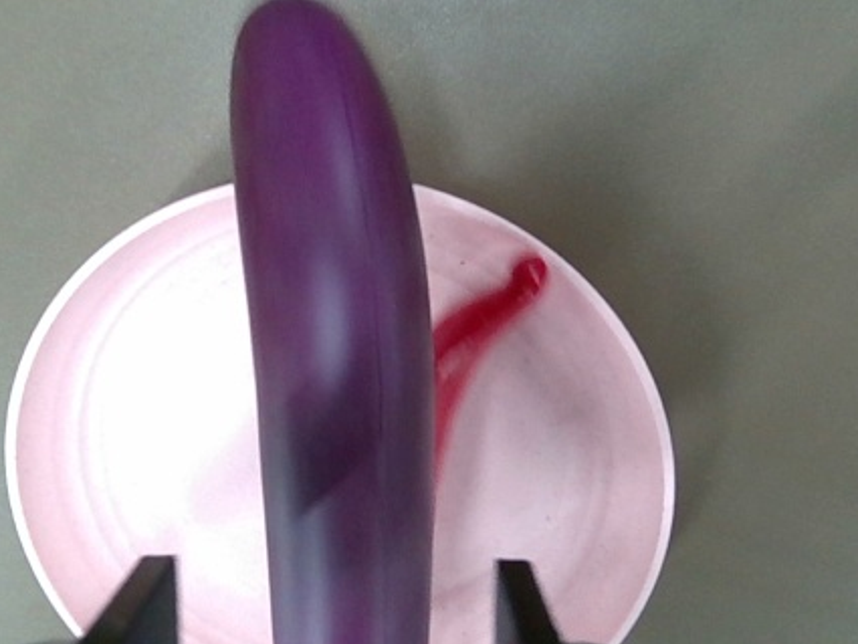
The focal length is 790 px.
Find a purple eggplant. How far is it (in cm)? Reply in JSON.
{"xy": [332, 253], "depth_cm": 13.1}
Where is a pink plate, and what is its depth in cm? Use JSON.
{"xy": [130, 414], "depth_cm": 24.6}
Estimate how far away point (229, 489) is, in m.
0.254
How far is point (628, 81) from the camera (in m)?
0.213
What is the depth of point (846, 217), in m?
0.220
